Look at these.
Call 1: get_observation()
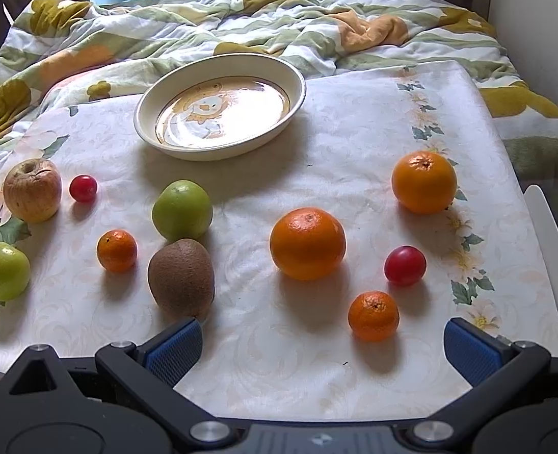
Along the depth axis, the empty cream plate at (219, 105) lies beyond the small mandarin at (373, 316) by 7.5 inches.
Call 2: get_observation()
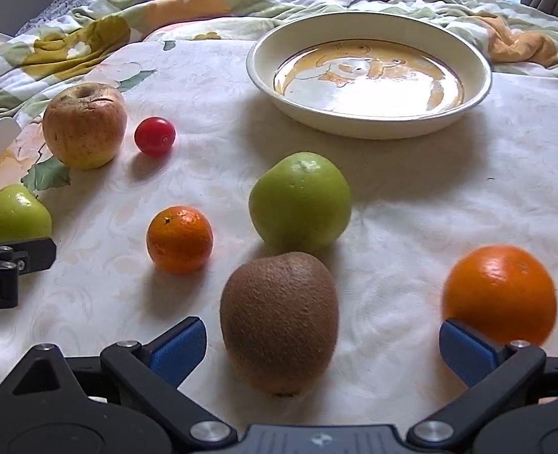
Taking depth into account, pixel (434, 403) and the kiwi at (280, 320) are 3.1 inches apart.
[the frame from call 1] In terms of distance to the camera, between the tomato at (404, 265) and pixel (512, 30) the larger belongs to pixel (512, 30).
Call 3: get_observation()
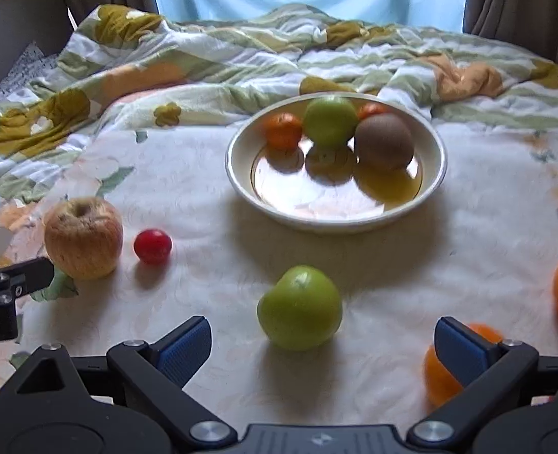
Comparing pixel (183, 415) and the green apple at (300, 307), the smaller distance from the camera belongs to pixel (183, 415).
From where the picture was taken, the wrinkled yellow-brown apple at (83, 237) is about 10.1 inches away.
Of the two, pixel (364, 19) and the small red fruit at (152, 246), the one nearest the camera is the small red fruit at (152, 246).
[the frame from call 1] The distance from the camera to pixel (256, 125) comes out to 15.7 inches.
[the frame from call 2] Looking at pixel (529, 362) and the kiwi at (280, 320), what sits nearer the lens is pixel (529, 362).
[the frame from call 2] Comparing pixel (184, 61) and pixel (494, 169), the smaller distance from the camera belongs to pixel (494, 169).
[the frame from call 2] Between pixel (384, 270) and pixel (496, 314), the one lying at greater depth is pixel (384, 270).
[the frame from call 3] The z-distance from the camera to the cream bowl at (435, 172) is 11.6 inches.
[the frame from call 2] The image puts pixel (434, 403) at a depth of 5.6 inches.
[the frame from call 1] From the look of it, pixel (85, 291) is 11.8 inches from the camera.
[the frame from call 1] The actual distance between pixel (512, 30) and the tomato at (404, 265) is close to 46.4 inches.
